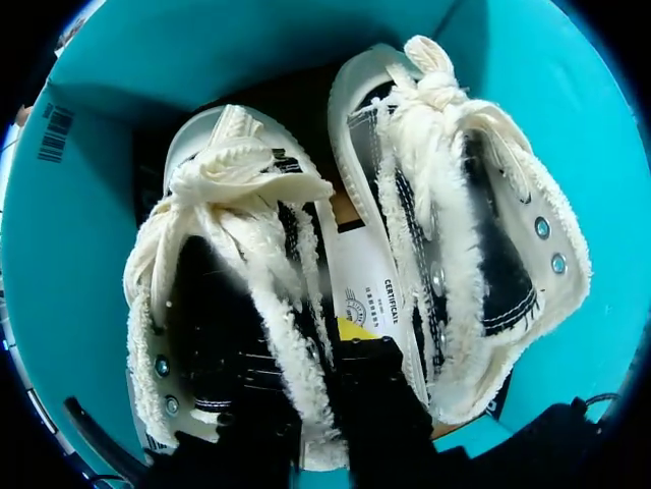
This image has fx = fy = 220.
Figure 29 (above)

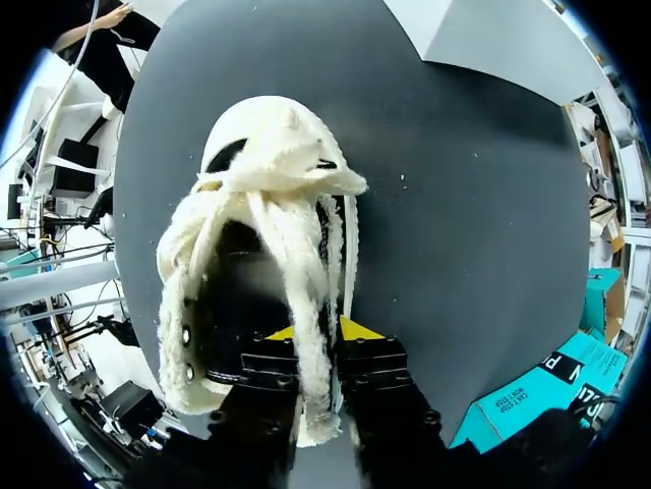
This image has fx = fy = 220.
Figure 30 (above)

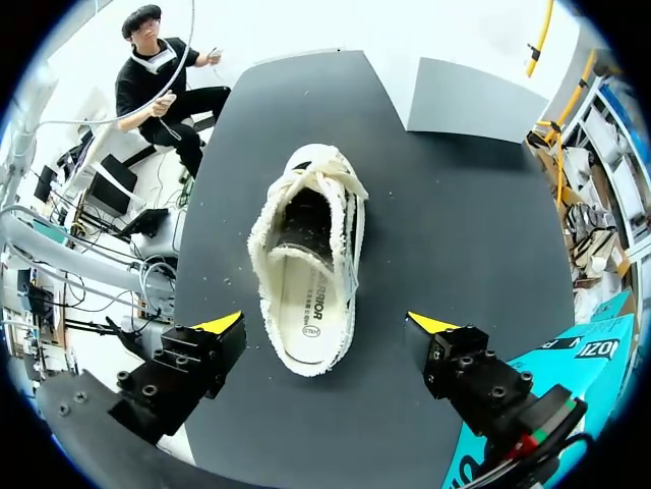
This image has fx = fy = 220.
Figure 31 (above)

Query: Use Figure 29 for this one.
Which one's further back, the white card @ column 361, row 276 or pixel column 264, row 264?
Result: the white card @ column 361, row 276
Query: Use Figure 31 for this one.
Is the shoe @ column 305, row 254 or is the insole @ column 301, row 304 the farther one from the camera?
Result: the insole
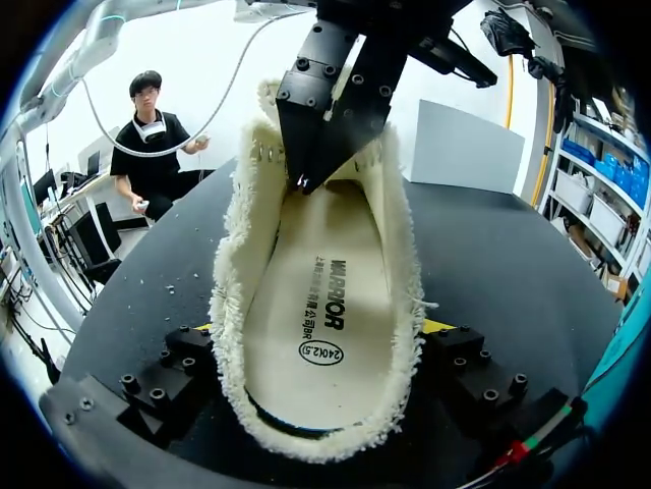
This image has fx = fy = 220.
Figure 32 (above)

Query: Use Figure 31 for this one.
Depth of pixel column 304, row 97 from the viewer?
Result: around 36.1 cm
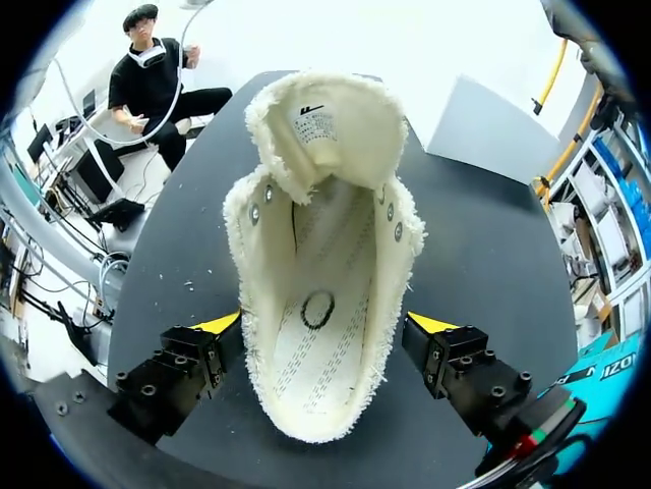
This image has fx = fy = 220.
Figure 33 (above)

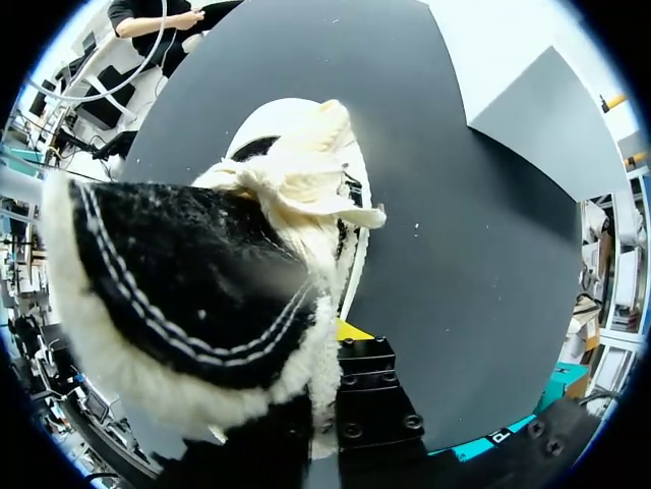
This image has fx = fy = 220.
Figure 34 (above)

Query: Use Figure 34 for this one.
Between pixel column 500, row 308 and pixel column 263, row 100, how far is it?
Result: around 30.0 cm
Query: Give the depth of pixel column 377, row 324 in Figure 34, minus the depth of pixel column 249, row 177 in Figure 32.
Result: 6.2 cm
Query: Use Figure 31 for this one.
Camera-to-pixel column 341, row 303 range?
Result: around 17.2 cm
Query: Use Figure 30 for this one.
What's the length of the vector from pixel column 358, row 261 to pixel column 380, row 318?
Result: around 4.7 cm
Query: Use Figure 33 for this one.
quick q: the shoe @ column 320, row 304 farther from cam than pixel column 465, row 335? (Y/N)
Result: Y
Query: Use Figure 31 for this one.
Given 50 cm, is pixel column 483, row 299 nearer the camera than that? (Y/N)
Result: Y
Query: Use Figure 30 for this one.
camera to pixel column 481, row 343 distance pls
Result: around 15.0 cm
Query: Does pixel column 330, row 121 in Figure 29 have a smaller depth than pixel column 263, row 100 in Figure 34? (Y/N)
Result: Y
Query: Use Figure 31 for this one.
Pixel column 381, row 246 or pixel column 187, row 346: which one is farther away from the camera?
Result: pixel column 381, row 246
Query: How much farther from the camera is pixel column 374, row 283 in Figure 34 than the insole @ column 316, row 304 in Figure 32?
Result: 4.9 cm
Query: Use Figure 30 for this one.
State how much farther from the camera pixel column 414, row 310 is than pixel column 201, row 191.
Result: around 7.2 cm
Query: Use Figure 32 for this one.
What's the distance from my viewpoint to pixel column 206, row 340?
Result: around 6.6 cm
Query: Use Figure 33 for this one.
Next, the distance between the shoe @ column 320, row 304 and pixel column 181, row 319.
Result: around 12.4 cm
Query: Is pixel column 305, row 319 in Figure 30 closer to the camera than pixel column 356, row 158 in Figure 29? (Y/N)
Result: Y
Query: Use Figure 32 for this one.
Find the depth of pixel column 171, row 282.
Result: around 13.8 cm
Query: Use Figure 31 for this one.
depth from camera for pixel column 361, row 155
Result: around 29.5 cm
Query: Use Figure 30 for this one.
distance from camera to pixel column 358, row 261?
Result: around 15.1 cm
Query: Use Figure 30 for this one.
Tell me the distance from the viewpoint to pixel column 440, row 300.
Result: around 15.0 cm
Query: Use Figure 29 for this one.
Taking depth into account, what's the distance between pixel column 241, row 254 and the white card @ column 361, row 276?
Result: around 9.9 cm
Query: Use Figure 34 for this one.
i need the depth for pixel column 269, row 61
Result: around 16.4 cm
